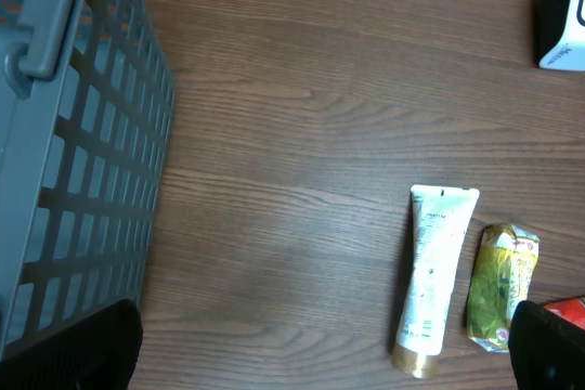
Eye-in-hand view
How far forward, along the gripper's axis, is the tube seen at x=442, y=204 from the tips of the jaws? The tube seen at x=442, y=204 is 0.282 m ahead.
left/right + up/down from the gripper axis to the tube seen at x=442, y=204 It's 0.138 m to the right and 0.111 m down.
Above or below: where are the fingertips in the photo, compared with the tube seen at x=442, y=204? The fingertips appear below the tube seen at x=442, y=204 in the photo.
